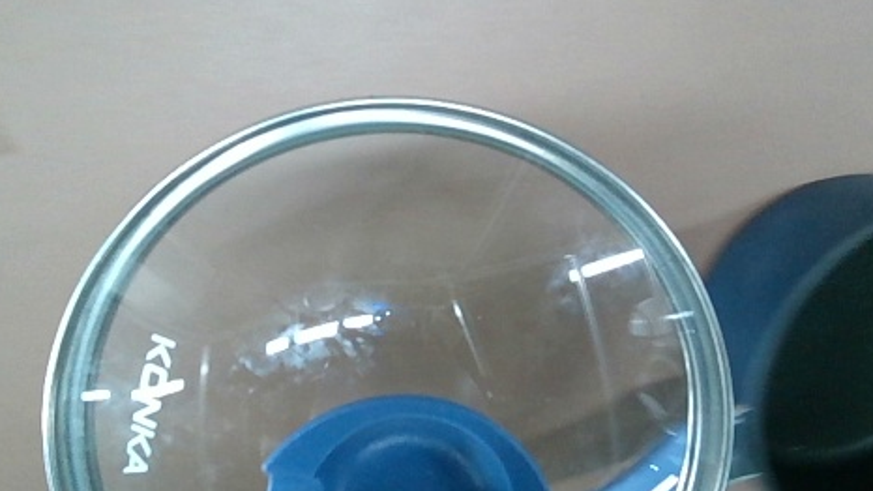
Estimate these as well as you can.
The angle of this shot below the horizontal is 77°.
